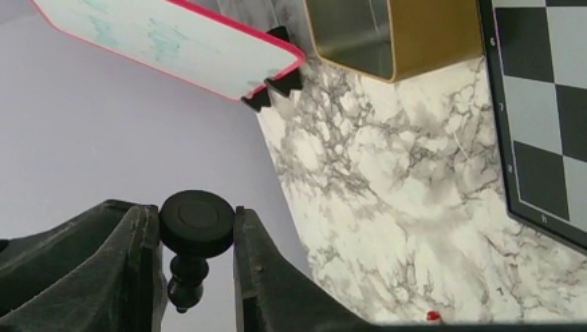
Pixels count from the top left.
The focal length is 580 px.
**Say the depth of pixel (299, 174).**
0.756 meters

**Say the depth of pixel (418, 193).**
0.444 meters

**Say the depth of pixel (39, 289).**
0.193 meters

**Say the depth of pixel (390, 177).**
0.484 meters

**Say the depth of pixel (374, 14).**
0.404 meters

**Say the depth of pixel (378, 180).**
0.512 meters

